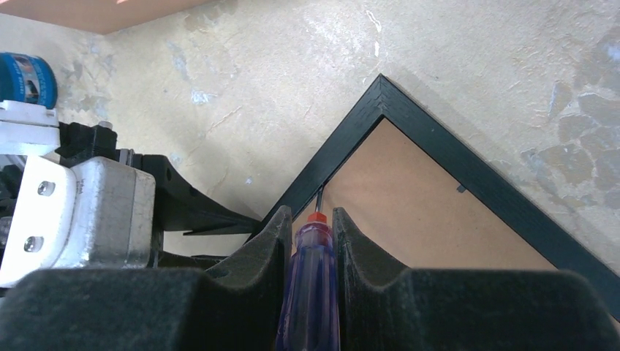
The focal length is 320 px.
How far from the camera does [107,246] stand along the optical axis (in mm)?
109

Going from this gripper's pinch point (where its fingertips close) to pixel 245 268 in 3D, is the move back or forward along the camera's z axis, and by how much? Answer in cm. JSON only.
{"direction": "back", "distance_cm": 7.3}

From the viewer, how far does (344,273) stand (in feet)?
0.316

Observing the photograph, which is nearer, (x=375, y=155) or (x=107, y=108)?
(x=375, y=155)

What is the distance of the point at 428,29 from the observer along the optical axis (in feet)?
0.678

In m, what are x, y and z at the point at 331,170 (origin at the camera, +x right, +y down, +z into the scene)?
(0.011, -0.007, 0.227)

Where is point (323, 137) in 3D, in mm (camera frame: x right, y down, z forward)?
(6, -34, 249)

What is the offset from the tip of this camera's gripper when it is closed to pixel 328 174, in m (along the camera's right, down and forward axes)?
(0.011, -0.020, 0.079)

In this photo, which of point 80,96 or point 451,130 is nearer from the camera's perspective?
point 451,130

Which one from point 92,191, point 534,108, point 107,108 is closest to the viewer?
point 92,191

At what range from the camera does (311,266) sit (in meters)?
0.113

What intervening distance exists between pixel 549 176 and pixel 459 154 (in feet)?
0.200

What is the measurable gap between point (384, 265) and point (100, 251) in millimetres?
94

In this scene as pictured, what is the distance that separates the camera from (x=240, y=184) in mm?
288

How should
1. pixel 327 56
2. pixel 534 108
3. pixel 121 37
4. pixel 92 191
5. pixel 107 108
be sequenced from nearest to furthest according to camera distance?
1. pixel 92 191
2. pixel 534 108
3. pixel 327 56
4. pixel 121 37
5. pixel 107 108

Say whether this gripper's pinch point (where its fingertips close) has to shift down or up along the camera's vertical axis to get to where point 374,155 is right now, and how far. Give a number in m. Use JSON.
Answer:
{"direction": "up", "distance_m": 0.033}

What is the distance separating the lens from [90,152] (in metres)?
0.116

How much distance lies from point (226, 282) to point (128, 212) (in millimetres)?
76

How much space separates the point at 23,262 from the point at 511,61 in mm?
257

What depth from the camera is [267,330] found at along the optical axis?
0.076 metres

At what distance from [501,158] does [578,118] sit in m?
0.046

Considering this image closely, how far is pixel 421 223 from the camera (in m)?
0.216

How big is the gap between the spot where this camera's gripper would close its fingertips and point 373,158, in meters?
0.086

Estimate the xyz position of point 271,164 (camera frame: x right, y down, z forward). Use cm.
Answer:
(-3.8, -1.4, 27.2)

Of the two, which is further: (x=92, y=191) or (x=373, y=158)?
(x=373, y=158)

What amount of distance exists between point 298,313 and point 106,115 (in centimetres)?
33.8

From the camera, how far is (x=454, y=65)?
0.205 m
